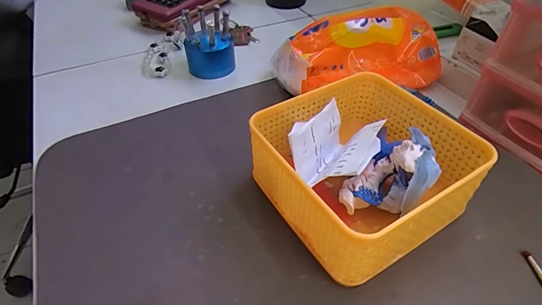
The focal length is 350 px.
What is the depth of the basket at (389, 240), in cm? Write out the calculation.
Edge pixels: (321, 267), (488, 142)
Real size ~ 15.9 cm
Size in pixels = sqrt((488 - 321)**2 + (267 - 142)**2) = 209 px
Distance = focal length * real size / size in pixels = 350 * 15.9 / 209 = 26.6 cm
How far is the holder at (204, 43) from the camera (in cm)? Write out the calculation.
Edge pixels: (201, 6), (210, 79)
Real size ~ 8.9 cm
Size in pixels = sqrt((210 - 201)**2 + (79 - 6)**2) = 74 px
Distance = focal length * real size / size in pixels = 350 * 8.9 / 74 = 42.1 cm
